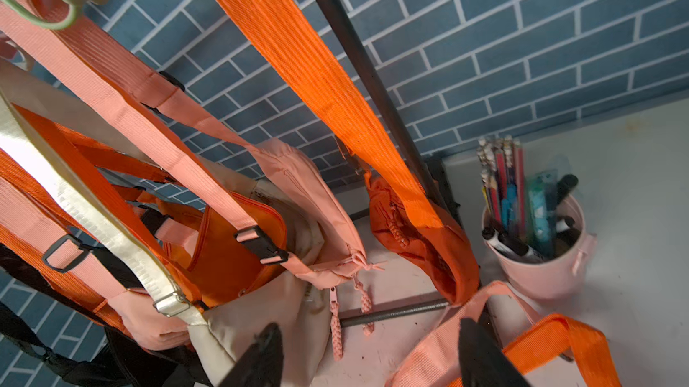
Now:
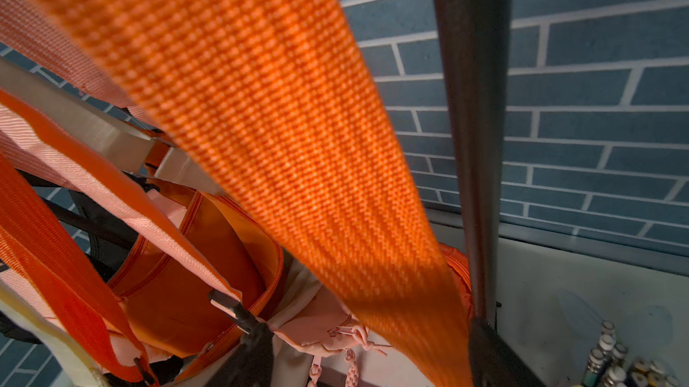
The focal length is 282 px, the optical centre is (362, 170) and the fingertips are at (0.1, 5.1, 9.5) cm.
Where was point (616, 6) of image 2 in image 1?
out of view
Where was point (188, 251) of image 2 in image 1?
[215, 181]
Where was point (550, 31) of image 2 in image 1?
out of view
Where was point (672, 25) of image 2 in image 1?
out of view
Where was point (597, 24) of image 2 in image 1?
out of view
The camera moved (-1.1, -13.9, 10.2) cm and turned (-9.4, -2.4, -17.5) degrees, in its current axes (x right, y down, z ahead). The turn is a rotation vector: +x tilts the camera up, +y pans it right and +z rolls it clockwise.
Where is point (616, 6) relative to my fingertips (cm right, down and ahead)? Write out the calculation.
In image 1: out of view, so can't triangulate
Estimated depth ≈ 18.9 cm
Right of the camera ≈ 17.1 cm
Down from the camera ≈ -10.4 cm
Offset = (right, down, depth) - fingertips = (17.1, -10.4, 18.9) - (0.1, 5.1, 9.5) = (17.0, -15.5, 9.4) cm
Between the fingers? no
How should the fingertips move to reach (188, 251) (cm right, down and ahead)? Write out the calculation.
In image 1: (215, 181)
Lens distortion: small
Without the rotation = (215, 181) rotated by (9.4, 2.4, 17.5) degrees = (237, 92)
Disparity in y = 92 - 251 = -159 px
Pixels from centre = 92 - 170 = -78 px
Depth = (focal length × move down - pixels from centre × move ahead) / disparity = (282 × (-13.9) - (-78) × 10.2) / (-159) = (-3919.8 - (-795.6)) / (-159) = -3124.2 / (-159) = 19.6 cm
Right of the camera ≈ -12.1 cm
Down from the camera ≈ 5.3 cm
Offset = (right, down, depth) - fingertips = (-12.1, 5.3, 19.6) - (0.1, 5.1, 9.5) = (-12.2, 0.2, 10.1) cm
Between the fingers? no
